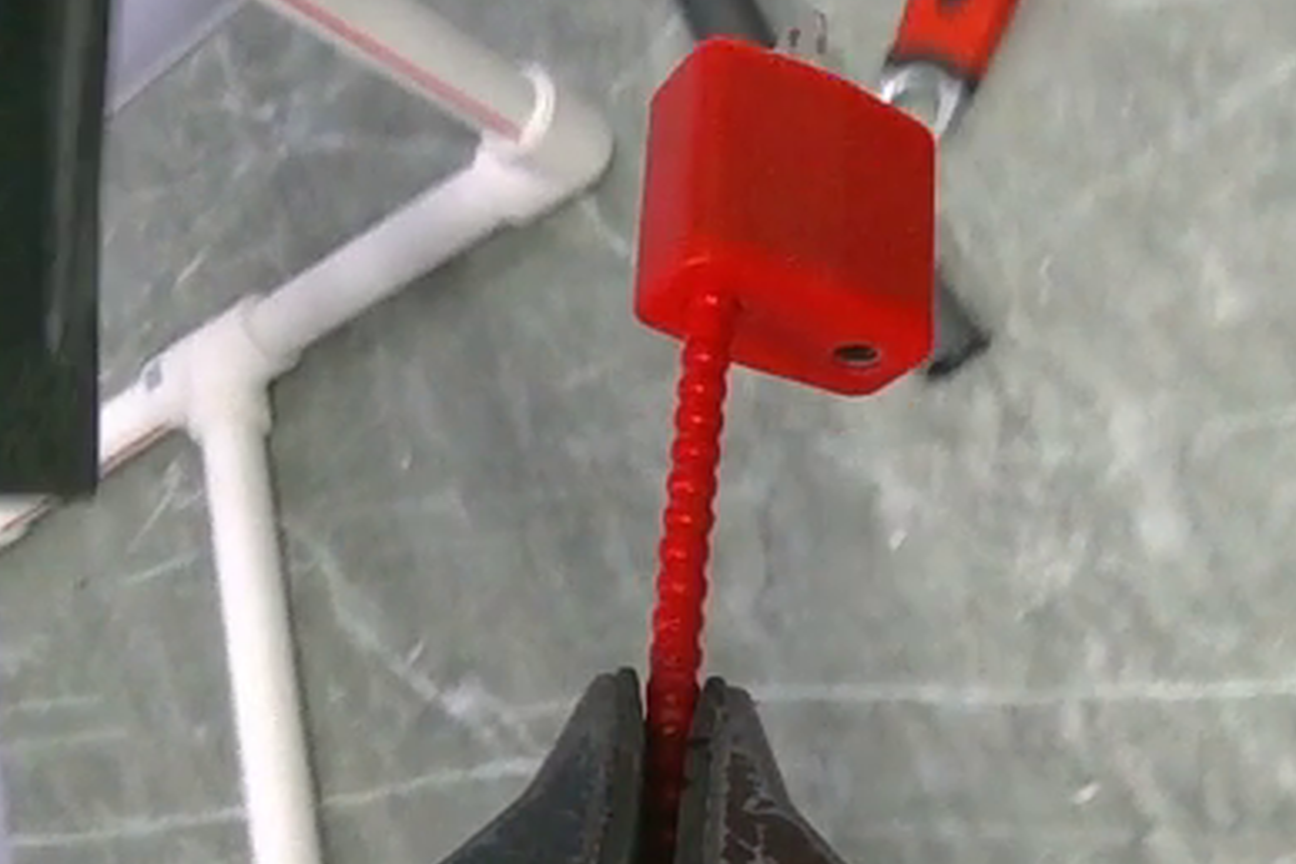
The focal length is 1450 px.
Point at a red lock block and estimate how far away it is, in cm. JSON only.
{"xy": [792, 165], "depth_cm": 16.2}
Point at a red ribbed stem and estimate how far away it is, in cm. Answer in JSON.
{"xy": [711, 319], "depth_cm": 15.6}
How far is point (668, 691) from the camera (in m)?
0.14
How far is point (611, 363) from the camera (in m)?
0.53
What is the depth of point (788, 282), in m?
0.16
